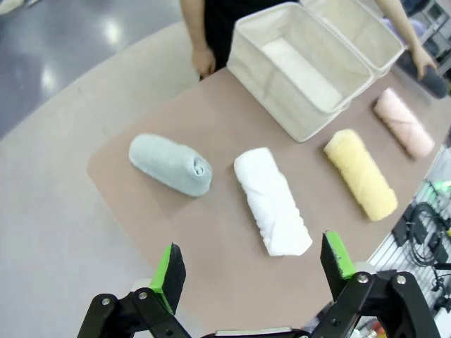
Please, the length of the white towel seen at (277,217)? Reply in plain English. -> The estimated length of the white towel seen at (277,217) is 0.211 m.
What's the minimum gripper opening that fits around the white towel seen at (277,217)? Reply in plain English. -> The white towel seen at (277,217) is roughly 0.080 m across.
How far is the yellow roll seen at (347,151) from where the picture was taken? Reply in plain English. -> Looking through the camera, the yellow roll seen at (347,151) is about 0.509 m away.
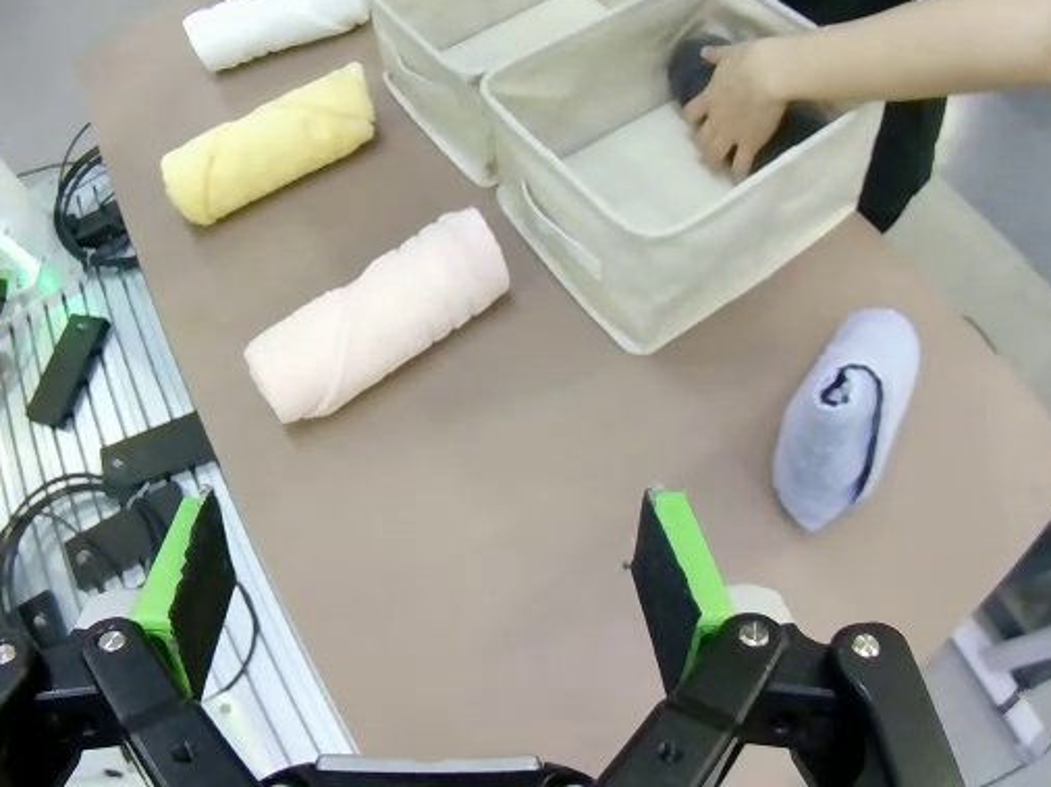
Please, the length of the pink terry roll seen at (354,335)? Reply in plain English. -> The estimated length of the pink terry roll seen at (354,335) is 0.212 m.
What's the minimum gripper opening that fits around the pink terry roll seen at (354,335)? Reply in plain English. -> The pink terry roll seen at (354,335) is roughly 0.074 m across.
How far is the pink terry roll seen at (354,335) from where the picture was taken? Reply in plain English. -> Looking through the camera, the pink terry roll seen at (354,335) is about 0.566 m away.
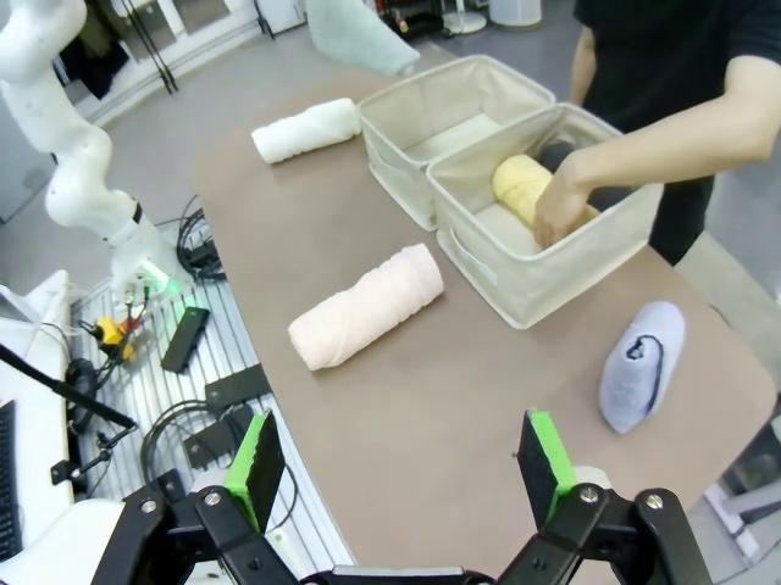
How far is the pink terry roll seen at (332,332) from where the picture was taken? Reply in plain English. -> Looking through the camera, the pink terry roll seen at (332,332) is about 0.561 m away.
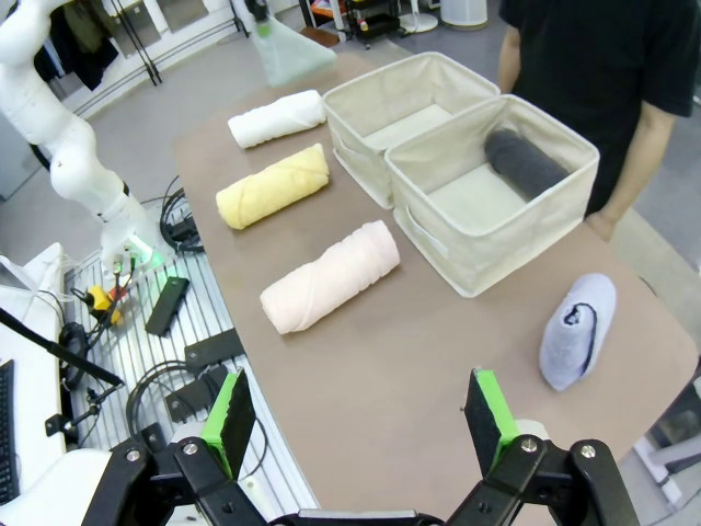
How far is the pink terry roll seen at (318,287) from where the picture was taken? Reply in plain English. -> Looking through the camera, the pink terry roll seen at (318,287) is about 0.566 m away.
